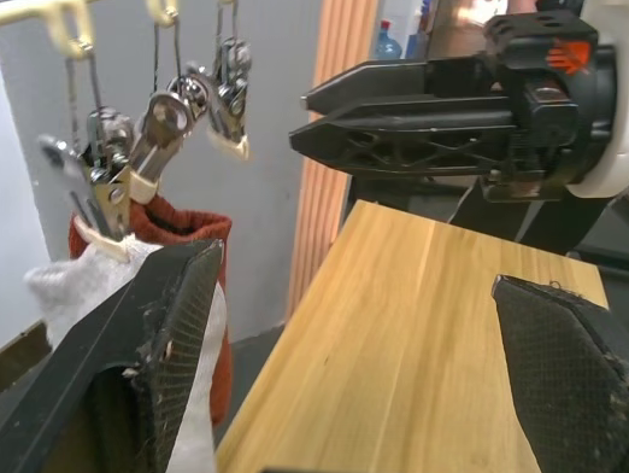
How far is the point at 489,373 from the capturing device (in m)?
0.409

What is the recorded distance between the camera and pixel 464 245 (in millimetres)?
566

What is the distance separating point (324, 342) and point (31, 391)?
38.7 cm

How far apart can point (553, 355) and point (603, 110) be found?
9.9 centimetres

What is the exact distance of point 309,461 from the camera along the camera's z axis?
0.340 metres

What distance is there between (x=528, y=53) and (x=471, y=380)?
0.323 m

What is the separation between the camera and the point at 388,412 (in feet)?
1.236

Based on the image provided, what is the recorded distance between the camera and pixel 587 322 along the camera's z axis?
7.6 cm

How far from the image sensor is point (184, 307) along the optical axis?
0.077 m

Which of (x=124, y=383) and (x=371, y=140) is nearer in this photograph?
(x=124, y=383)

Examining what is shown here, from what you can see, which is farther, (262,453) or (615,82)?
(262,453)

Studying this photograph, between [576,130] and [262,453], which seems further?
[262,453]

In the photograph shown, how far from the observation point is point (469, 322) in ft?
1.509

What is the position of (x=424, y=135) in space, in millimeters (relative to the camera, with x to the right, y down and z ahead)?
(32, -29, 140)

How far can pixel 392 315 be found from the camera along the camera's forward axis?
1.537 feet

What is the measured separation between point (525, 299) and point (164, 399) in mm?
70

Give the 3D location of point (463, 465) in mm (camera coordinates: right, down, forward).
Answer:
(108, 166, 342)

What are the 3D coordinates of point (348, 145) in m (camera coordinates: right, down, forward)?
(0.010, -0.028, 0.148)

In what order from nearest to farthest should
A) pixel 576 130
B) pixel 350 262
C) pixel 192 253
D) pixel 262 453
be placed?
1. pixel 192 253
2. pixel 576 130
3. pixel 262 453
4. pixel 350 262

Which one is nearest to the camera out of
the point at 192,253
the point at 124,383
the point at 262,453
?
the point at 124,383

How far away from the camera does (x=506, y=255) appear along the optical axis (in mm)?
552

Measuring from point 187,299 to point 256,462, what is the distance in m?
0.300

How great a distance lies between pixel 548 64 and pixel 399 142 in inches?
1.98
